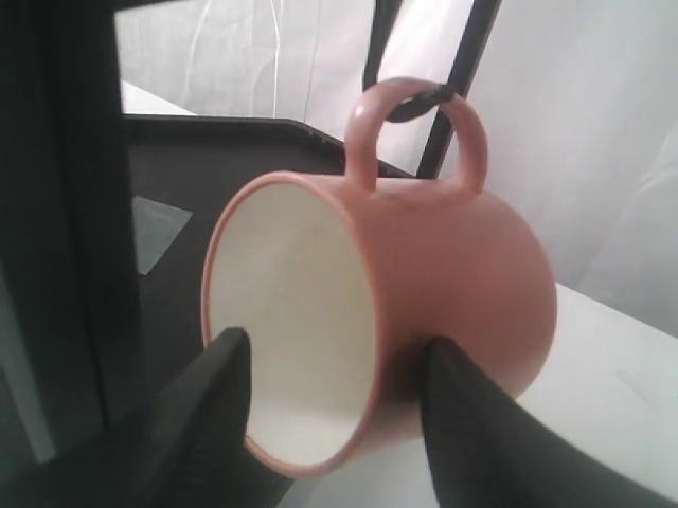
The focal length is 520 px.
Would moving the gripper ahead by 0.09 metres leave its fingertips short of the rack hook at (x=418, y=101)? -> no
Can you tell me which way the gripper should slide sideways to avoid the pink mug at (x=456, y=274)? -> left
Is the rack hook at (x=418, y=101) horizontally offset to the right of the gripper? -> yes
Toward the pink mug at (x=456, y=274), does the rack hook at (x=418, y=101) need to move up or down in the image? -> down
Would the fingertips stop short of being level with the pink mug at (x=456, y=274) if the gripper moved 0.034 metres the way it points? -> no
